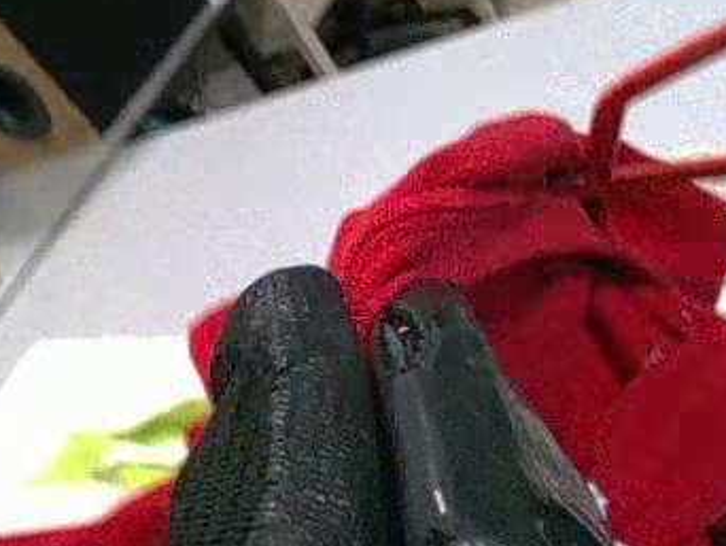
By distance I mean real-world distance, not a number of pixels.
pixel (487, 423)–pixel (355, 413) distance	1 cm
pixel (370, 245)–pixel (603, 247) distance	5 cm
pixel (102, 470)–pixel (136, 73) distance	57 cm
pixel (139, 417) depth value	47 cm
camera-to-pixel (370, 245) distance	11 cm
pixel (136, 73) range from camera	91 cm
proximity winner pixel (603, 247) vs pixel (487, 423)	pixel (487, 423)
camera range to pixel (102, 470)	44 cm
